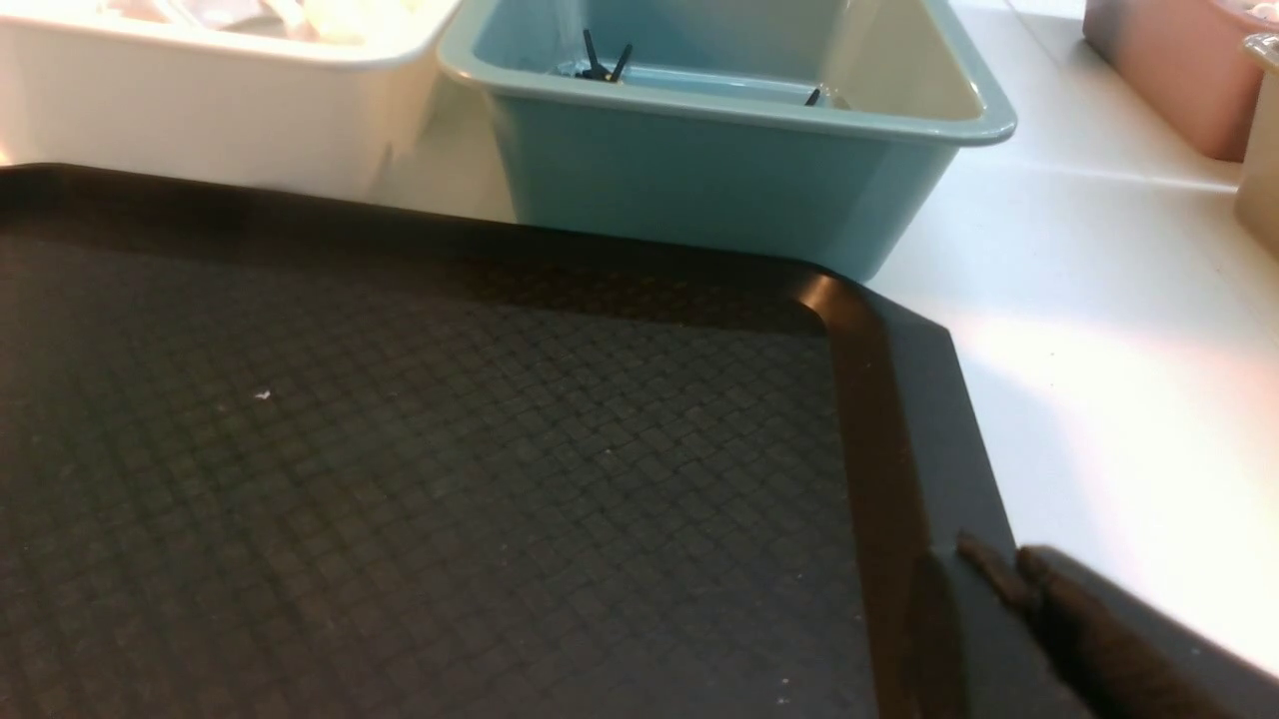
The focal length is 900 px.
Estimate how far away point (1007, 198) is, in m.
0.50
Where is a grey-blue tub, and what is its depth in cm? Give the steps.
Location: (720, 170)
Endpoints: (498, 141), (1000, 141)
Span in the image = 1000 - 498 = 502 px
Real span ≈ 19.6 cm
Distance from the camera = focal length · real span / span in the image = 900 · 19.6 / 502 = 35.1 cm
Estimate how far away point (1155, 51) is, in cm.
61.3
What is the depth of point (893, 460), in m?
0.30
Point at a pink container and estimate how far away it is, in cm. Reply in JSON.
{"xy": [1179, 69], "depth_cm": 58.6}
